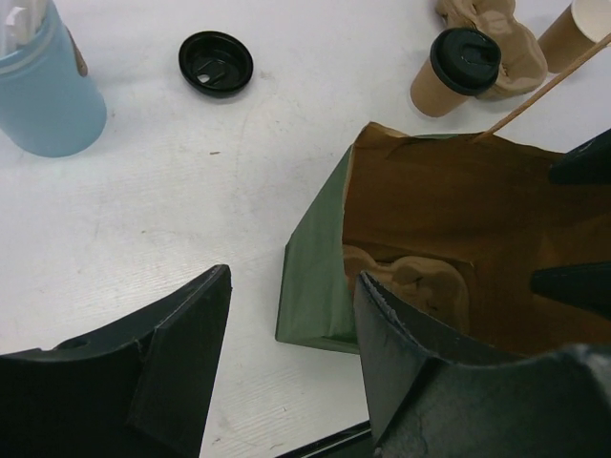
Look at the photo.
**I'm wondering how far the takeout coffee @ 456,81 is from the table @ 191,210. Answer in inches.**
13.5 inches or so.

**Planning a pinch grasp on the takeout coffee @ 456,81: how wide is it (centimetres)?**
My estimate is 7.8 centimetres.

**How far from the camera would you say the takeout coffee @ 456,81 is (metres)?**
Close to 0.436 metres.

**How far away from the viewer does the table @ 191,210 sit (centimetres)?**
43.0 centimetres from the camera.

